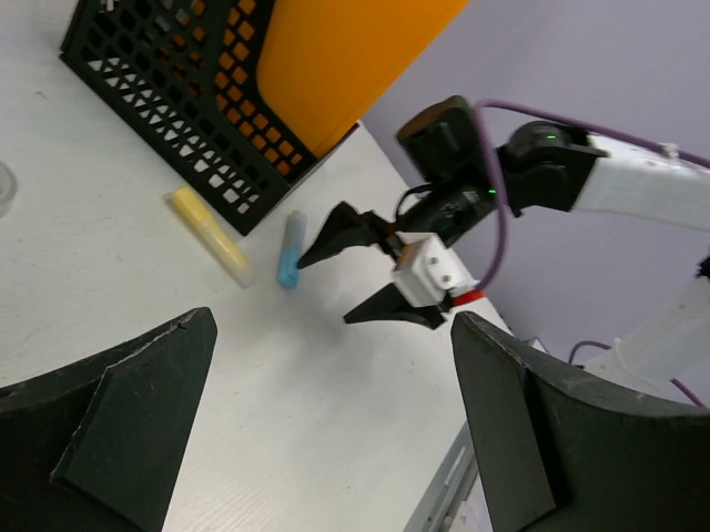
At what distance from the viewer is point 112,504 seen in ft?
0.29

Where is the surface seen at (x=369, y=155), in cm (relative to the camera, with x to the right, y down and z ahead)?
(4.4, -21.5, 81.8)

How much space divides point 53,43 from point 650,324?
2.346 feet

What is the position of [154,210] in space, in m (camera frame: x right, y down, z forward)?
(-0.185, -0.058, 0.418)

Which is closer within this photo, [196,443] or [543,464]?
[543,464]

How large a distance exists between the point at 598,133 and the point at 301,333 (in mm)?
346

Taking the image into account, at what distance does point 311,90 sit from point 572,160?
294 mm

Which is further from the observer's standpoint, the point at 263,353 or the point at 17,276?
the point at 263,353

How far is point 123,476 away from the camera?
9.3 cm

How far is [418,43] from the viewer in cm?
46.2

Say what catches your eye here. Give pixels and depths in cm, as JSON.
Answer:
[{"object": "blue highlighter", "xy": [291, 253], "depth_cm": 49.7}, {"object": "desk", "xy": [333, 443], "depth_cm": 41.7}]

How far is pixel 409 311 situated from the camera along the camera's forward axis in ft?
1.44

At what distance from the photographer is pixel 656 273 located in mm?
754

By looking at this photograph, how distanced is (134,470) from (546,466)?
0.09 meters

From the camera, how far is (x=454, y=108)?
35.8 centimetres

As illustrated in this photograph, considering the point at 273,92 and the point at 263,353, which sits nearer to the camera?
the point at 263,353

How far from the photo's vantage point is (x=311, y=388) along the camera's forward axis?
1.423 ft

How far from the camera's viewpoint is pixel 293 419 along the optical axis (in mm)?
401
